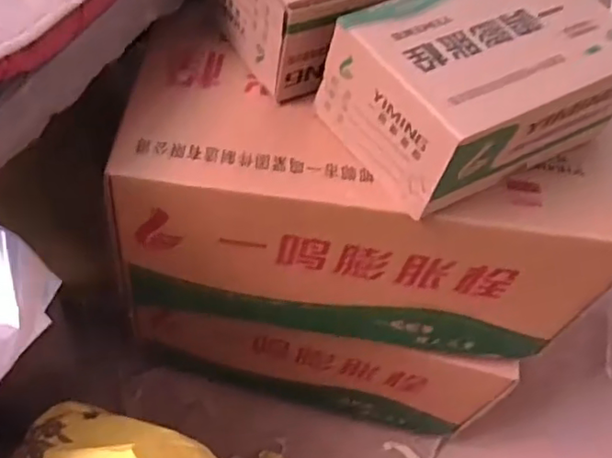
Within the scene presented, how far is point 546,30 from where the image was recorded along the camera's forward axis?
46.8 centimetres

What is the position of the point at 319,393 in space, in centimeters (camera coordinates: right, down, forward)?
(1.5, 19.3, 68.8)

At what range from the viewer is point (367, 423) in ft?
2.321

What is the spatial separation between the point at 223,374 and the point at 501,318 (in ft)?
1.062

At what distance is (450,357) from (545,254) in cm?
16.6

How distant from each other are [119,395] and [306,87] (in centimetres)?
42.4

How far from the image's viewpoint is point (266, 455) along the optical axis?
66.4 centimetres

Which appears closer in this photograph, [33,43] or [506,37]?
[33,43]

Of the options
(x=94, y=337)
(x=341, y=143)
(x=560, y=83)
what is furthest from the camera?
(x=94, y=337)

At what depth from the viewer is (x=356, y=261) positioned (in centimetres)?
49.7

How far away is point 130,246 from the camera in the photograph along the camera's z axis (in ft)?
1.622

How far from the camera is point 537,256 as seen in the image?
48.6 cm

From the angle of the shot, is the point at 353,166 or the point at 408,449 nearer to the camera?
the point at 353,166

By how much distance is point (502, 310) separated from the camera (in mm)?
530

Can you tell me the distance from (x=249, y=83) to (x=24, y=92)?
0.610 ft

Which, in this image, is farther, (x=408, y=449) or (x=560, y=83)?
(x=408, y=449)

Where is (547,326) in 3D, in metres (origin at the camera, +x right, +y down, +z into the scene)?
(0.196, 0.086, 0.536)

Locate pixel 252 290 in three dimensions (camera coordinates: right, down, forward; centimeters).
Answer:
(-4.9, 5.6, 52.8)

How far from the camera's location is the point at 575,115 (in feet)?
1.547

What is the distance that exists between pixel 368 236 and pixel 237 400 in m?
0.331

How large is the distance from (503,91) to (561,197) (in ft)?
0.353

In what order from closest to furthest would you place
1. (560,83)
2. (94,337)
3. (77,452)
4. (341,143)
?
(77,452) < (560,83) < (341,143) < (94,337)

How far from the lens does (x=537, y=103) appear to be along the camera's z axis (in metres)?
0.422
